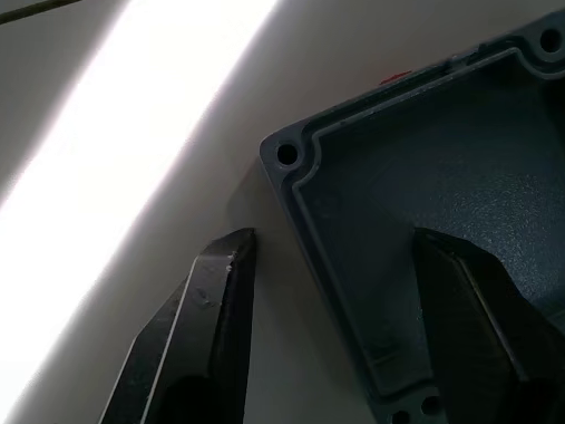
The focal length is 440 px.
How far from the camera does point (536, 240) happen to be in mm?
101

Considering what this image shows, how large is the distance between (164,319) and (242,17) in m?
0.08

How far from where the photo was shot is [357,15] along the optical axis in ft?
0.36

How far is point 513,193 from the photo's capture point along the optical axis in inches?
3.95

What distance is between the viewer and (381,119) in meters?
0.10

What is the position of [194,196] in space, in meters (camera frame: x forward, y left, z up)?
(0.114, 0.023, 0.004)

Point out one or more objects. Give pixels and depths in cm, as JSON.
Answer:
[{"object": "lid", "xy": [469, 209], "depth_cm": 10.1}]

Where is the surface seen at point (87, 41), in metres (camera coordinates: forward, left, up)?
(0.114, 0.051, 0.044)

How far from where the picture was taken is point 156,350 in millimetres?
62

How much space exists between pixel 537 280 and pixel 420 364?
0.03m

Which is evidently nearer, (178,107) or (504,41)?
(504,41)

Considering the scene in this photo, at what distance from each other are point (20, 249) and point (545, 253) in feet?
0.43

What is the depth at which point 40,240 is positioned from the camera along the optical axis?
0.381 feet

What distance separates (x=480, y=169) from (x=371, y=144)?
27 mm

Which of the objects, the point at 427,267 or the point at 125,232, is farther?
the point at 125,232

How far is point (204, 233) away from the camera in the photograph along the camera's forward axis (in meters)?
0.11

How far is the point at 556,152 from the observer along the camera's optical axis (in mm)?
98
